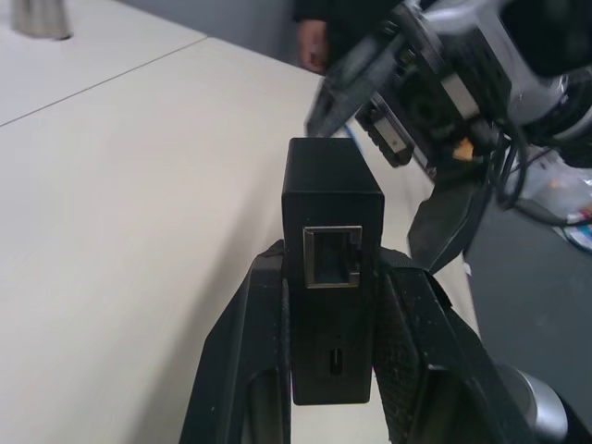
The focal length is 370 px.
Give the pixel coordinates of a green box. not in view
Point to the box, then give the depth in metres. (330, 198), 0.074 metres
